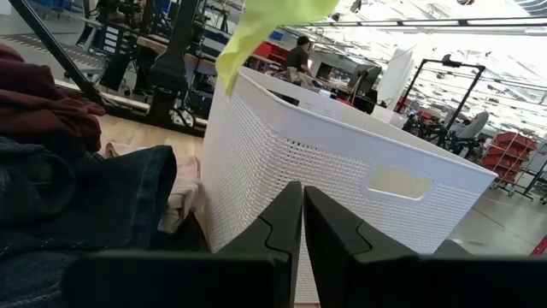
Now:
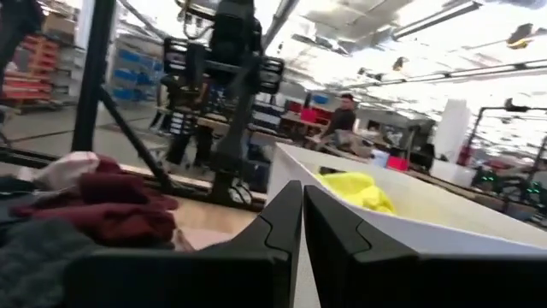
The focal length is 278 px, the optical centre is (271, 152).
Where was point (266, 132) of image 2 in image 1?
[214, 60]
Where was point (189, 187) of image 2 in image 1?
[124, 106]
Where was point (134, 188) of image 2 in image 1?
[42, 80]
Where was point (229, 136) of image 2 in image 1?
[168, 52]
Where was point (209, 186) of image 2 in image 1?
[148, 106]
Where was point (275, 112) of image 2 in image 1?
[226, 40]
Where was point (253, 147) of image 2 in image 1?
[200, 76]
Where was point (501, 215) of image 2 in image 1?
[421, 142]
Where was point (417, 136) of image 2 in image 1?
[363, 82]
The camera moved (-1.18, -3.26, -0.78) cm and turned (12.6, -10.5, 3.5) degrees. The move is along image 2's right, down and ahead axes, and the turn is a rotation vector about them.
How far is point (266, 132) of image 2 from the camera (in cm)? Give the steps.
In image 1: (214, 60)
Lens distortion: small
Corrected for the turn = (214, 60) rotated by (-12.6, 10.5, -3.5) degrees = (264, 127)
Disparity in y = 127 − 132 = -5 px, too small to triangulate
Depth by eye ≈ 231.0 cm
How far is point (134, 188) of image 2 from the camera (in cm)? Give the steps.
In image 1: (42, 80)
Lens distortion: small
Corrected for the turn = (42, 80) rotated by (-12.6, 10.5, -3.5) degrees = (120, 158)
Disparity in y = 158 − 188 = -30 px
Pixels from centre = 158 − 152 = 6 px
Depth = (focal length × move down − pixels from centre × move ahead) ÷ disparity = (278 × (-3.26) − 6 × (-0.78)) ÷ (-30) = (-906.28 − (-4.68)) ÷ (-30) = -901.6 ÷ (-30) = 30.1 cm
